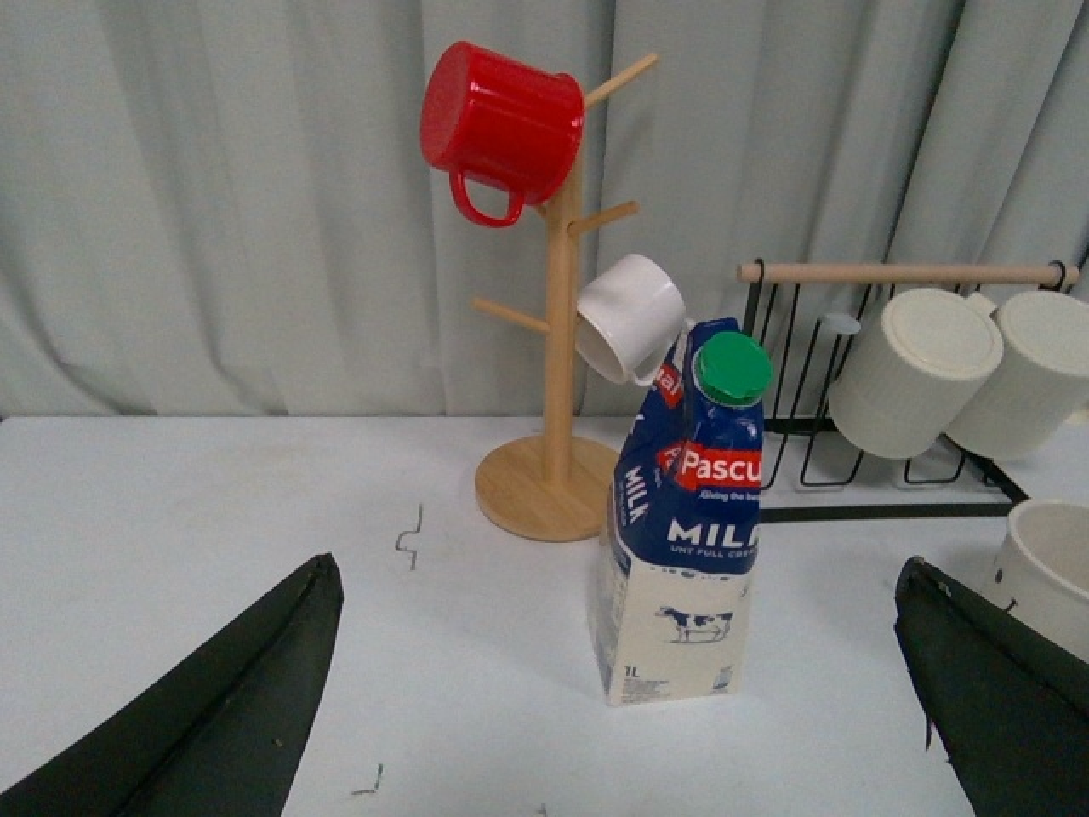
Q: With only leftward moves allowed in the camera's view, which of the wooden mug tree or the green cap at (732, 361) should be moved to close the gap between them?
A: the green cap
Q: Filling the blank in 'the green cap at (732, 361) is to the ___ of the wooden mug tree', which word makes it false, right or left?
A: left
